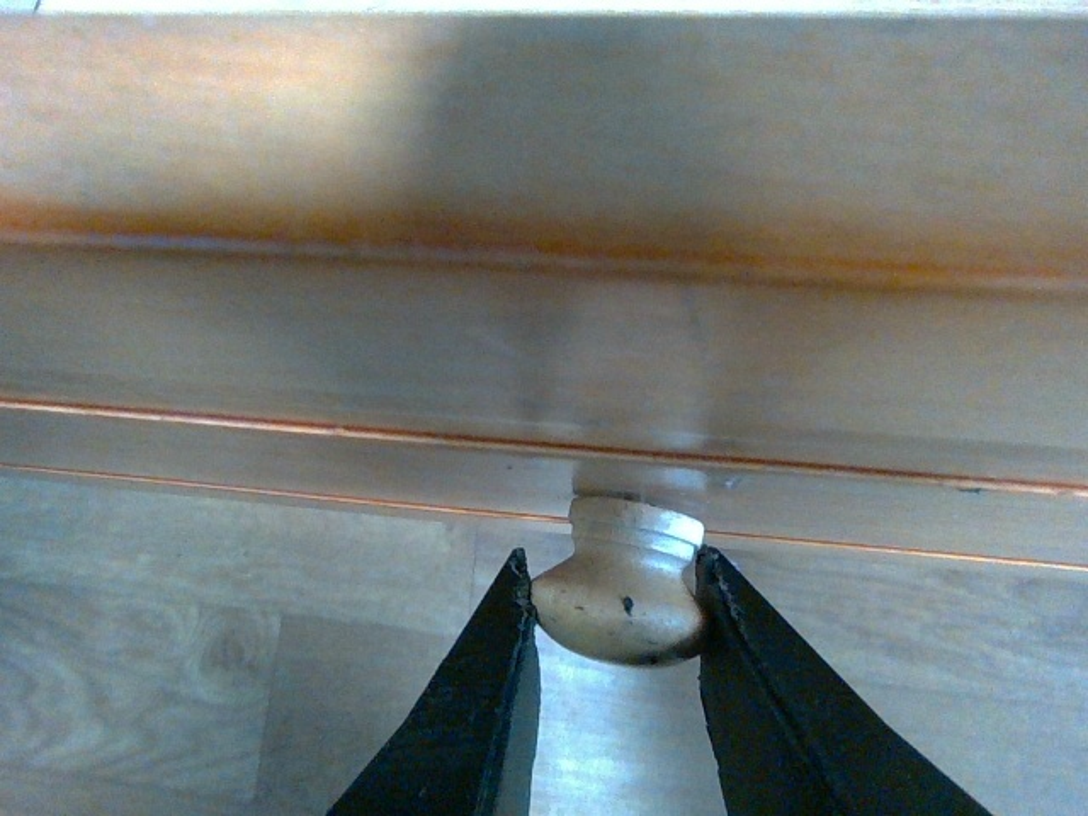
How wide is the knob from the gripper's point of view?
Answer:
about 0.7 in
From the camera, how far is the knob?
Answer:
about 3.4 in
